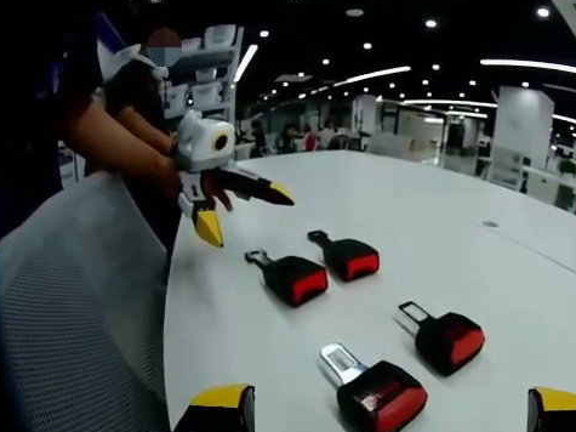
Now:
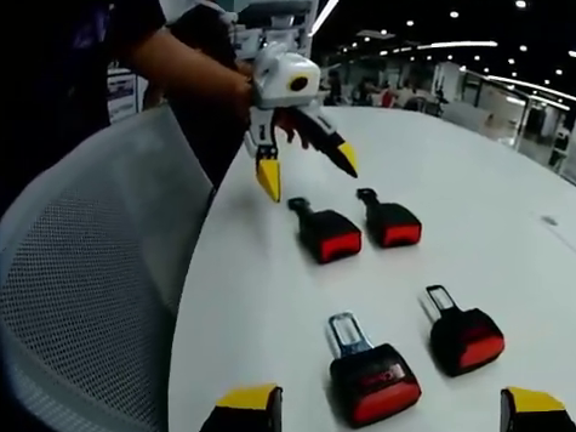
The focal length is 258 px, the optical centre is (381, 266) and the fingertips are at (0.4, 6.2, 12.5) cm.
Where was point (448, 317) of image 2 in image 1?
[425, 327]
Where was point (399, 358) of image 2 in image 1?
[399, 370]
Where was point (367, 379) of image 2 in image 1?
[375, 395]
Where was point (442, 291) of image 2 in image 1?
[413, 306]
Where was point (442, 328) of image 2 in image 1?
[423, 337]
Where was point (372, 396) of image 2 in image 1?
[385, 409]
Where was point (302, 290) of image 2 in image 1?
[283, 334]
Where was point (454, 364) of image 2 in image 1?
[446, 364]
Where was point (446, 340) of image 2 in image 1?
[433, 345]
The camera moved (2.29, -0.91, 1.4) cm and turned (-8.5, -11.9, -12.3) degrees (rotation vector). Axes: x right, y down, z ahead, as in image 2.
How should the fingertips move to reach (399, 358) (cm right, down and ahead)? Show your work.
In image 1: (399, 370)
Lens distortion: small
Corrected for the turn = (399, 370) rotated by (8.5, 11.9, 12.3) degrees = (433, 337)
Shift in x = 433 − 399 = 34 px
Pixels from centre = 433 − 381 = 52 px
Depth = (focal length × move right − pixels from centre × move ahead) ÷ shift = (258 × 2.29 − 52 × 1.4) ÷ 34 = (590.82 − 72.8) ÷ 34 = 518.02 ÷ 34 = 15.2 cm
Right of the camera ≈ 1.1 cm
Down from the camera ≈ 5.7 cm
Offset = (right, down, depth) − fingertips = (1.1, 5.7, 15.2) − (0.4, 6.2, 12.5) = (0.7, -0.5, 2.7) cm
Between the fingers? no
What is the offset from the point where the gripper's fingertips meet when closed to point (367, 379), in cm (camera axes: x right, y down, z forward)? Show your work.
In image 1: (375, 395)
Lens distortion: noticeable, but triangulation still works here
Corrected for the turn = (375, 395) rotated by (8.5, 11.9, 12.3) degrees = (405, 353)
Shift in x = 405 − 367 = 38 px
Pixels from centre = 405 − 381 = 24 px
Depth = (focal length × move right − pixels from centre × move ahead) ÷ shift = (258 × 2.29 − 24 × 1.4) ÷ 38 = (590.82 − 33.6) ÷ 38 = 557.22 ÷ 38 = 14.7 cm
Right of the camera ≈ -0.8 cm
Down from the camera ≈ 6.9 cm
Offset = (right, down, depth) − fingertips = (-0.8, 6.9, 14.7) − (0.4, 6.2, 12.5) = (-1.2, 0.7, 2.2) cm
Between the fingers? no
